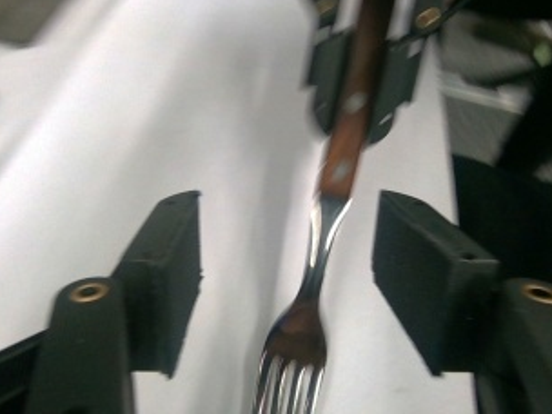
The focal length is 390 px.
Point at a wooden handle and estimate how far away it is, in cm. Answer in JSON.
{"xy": [365, 57], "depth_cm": 13.8}
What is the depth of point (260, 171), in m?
0.21
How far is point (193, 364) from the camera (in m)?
0.16
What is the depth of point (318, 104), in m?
0.14
